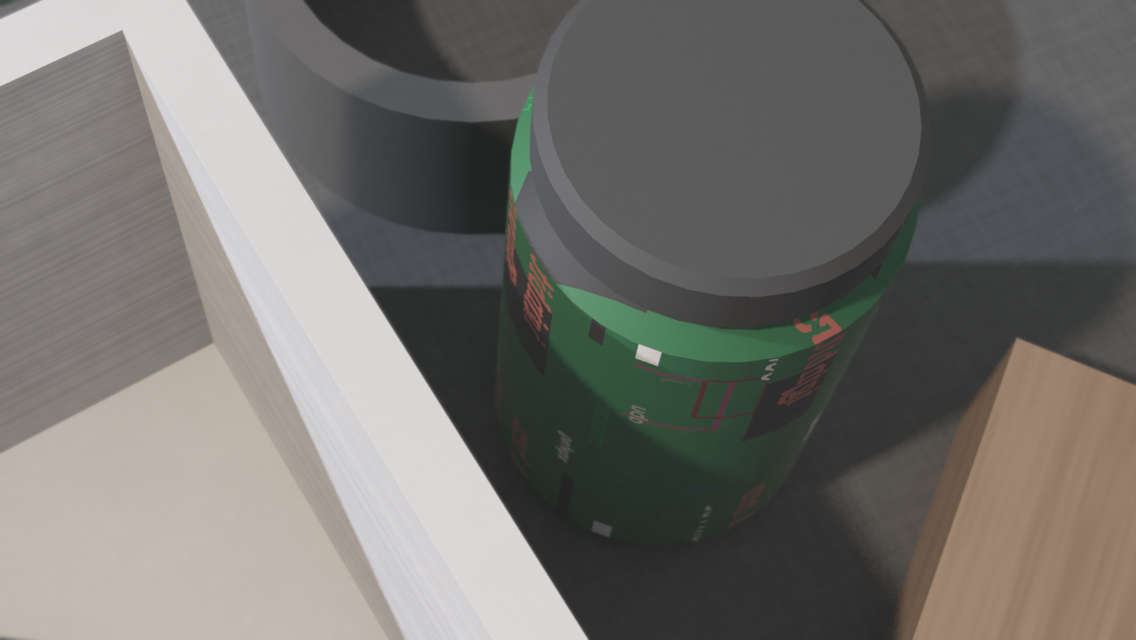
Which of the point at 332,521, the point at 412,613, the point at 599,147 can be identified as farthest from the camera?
the point at 332,521

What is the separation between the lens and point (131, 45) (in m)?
0.265

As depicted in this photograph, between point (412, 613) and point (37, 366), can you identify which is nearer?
point (412, 613)

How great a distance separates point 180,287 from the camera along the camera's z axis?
13.56 inches

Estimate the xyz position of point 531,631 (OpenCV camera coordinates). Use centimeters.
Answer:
(-0.5, 4.0, 23.4)

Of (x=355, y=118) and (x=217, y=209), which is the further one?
(x=355, y=118)

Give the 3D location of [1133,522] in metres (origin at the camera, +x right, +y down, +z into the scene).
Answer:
(0.104, 0.037, 0.333)

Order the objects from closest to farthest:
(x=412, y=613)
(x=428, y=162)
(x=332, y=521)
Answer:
(x=412, y=613) → (x=332, y=521) → (x=428, y=162)

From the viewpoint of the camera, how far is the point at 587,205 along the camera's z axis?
0.259m

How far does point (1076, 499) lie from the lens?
13.14 inches

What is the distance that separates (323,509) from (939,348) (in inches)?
5.36

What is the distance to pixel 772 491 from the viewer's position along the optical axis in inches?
14.02

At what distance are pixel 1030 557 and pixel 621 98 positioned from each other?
0.406ft

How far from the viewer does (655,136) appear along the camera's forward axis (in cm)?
26.4

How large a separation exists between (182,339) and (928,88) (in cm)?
17.6

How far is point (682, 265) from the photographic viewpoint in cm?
25.6

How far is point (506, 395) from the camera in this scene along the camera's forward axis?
0.345 metres

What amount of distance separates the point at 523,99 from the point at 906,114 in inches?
3.94

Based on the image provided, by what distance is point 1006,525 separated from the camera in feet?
1.086

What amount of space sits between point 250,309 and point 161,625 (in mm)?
87

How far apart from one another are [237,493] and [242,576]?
1.7cm

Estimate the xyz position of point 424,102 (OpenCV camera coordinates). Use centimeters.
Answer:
(-2.7, -4.2, 34.7)
